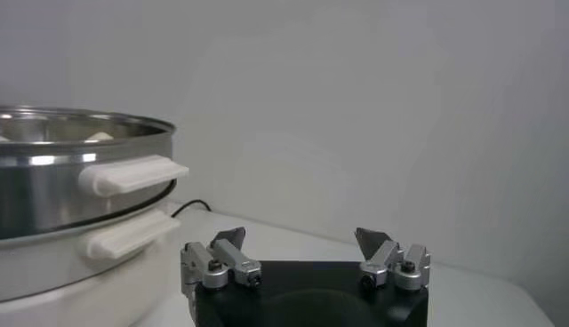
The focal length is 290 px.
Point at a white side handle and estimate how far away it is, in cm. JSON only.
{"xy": [132, 174], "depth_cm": 24.8}
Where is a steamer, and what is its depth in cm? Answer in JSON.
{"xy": [61, 183], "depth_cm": 22.9}
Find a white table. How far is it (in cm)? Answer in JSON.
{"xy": [463, 285], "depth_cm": 48.6}
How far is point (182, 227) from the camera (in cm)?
58.6
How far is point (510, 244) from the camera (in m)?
0.500
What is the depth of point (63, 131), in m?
0.437
